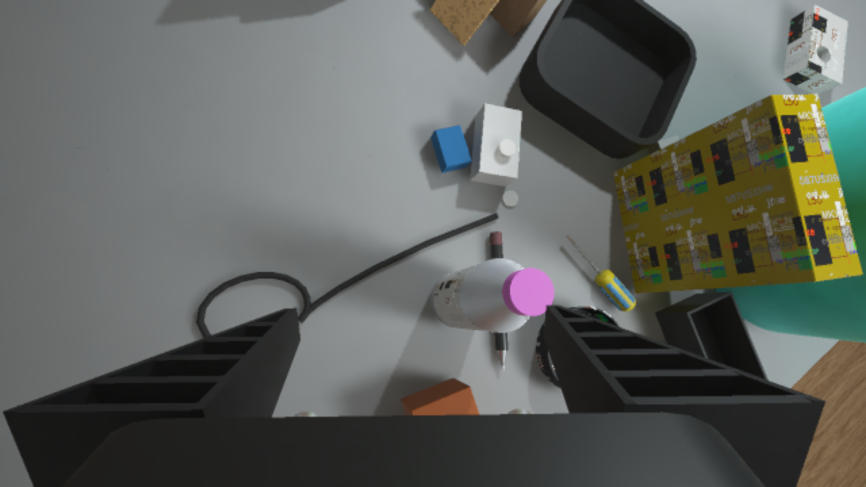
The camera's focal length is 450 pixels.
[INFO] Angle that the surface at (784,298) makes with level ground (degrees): 86
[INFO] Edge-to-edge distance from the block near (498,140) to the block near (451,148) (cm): 0.5
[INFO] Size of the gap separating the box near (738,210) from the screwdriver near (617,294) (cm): 1.2
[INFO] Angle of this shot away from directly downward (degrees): 16
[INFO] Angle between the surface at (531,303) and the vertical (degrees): 90
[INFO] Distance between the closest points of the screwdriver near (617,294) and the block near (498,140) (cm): 8.2
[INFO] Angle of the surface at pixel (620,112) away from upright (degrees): 90
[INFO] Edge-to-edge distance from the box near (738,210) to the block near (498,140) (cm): 12.7
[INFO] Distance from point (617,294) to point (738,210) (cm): 14.1
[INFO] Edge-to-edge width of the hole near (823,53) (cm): 2.3
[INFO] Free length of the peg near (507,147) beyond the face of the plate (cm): 0.7
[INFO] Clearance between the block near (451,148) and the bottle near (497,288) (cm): 10.3
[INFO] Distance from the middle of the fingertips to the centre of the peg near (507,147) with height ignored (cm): 21.7
